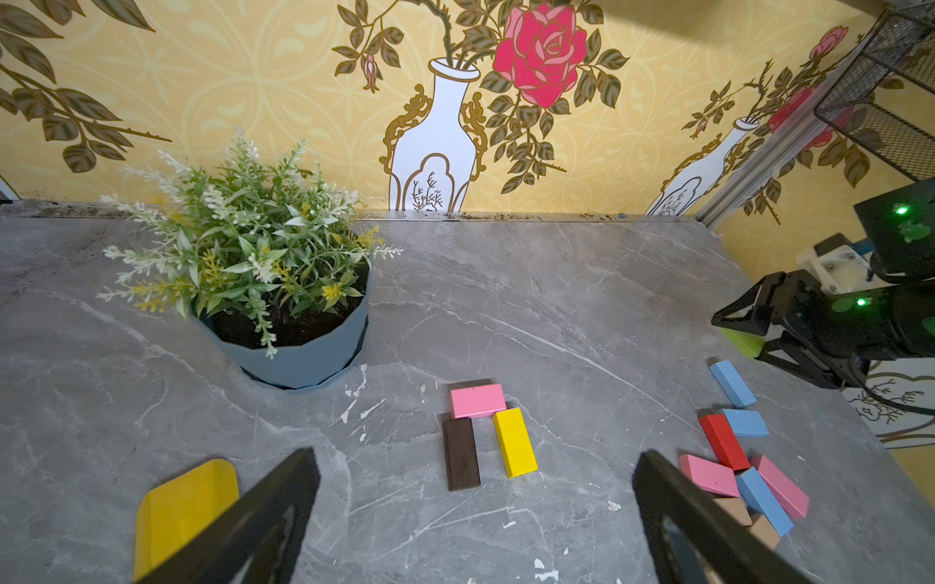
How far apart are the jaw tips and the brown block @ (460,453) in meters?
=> 0.256 m
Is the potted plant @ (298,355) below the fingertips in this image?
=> no
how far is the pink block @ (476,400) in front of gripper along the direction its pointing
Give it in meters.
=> 0.204 m
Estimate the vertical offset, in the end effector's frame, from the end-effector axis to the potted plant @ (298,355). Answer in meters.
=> down by 0.067 m
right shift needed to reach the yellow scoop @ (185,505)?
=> no
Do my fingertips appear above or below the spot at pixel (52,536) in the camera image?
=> above
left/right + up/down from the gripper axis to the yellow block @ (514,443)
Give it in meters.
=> right by 0.047 m / down by 0.210 m
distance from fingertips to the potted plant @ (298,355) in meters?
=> 0.194 m
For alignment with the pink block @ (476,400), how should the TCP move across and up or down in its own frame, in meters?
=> right by 0.008 m / down by 0.184 m
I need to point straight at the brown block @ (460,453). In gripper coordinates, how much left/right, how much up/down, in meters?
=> left by 0.009 m / down by 0.203 m
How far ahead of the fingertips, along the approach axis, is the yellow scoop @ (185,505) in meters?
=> 0.090 m
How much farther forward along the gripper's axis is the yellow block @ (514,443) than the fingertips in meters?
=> 0.173 m
